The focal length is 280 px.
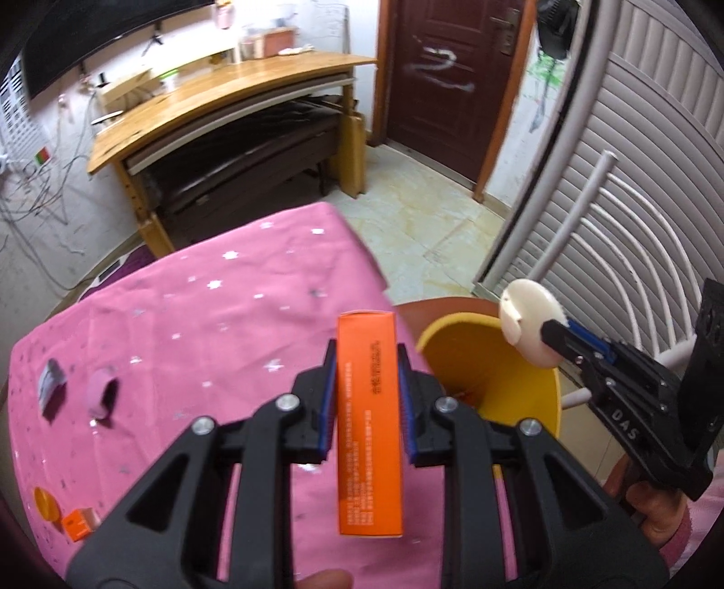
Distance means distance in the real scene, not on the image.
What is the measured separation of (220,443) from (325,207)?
256 millimetres

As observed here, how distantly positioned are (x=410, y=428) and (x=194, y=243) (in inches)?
42.70

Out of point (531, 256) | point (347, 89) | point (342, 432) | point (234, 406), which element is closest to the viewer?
point (342, 432)

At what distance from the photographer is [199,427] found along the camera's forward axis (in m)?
0.063

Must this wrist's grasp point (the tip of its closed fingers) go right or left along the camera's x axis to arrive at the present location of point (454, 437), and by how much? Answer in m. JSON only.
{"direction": "right", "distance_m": 0.024}

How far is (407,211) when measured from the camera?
1428 mm

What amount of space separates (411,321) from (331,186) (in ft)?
3.723

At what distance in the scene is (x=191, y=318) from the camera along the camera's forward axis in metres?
0.207

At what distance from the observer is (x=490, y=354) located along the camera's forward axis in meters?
0.387

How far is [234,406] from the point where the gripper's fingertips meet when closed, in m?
0.114

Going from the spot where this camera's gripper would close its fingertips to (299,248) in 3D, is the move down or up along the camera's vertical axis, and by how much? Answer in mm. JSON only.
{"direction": "up", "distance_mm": 69}

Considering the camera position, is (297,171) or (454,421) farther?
(297,171)

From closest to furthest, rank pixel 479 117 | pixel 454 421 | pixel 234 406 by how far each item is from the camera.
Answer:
1. pixel 454 421
2. pixel 234 406
3. pixel 479 117

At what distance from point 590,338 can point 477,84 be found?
1500mm

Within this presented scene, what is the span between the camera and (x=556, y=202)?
24.94 inches

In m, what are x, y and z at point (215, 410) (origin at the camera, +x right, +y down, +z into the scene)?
(-0.110, 0.090, 0.167)

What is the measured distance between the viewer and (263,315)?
8.40 inches

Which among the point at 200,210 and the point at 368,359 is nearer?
the point at 368,359

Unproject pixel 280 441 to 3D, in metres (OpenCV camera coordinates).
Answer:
(-0.023, 0.041, 0.063)

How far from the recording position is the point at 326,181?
56.36 inches

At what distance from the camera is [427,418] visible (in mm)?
76

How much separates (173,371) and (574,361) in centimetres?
29.3

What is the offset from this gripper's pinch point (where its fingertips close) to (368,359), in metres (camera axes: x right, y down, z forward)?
(0.001, -0.007, -0.026)

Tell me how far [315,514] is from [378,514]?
94mm

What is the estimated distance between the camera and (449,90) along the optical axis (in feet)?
4.039

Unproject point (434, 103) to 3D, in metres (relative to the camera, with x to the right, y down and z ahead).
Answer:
(0.403, -1.078, 1.356)

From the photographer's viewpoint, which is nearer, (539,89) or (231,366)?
(231,366)
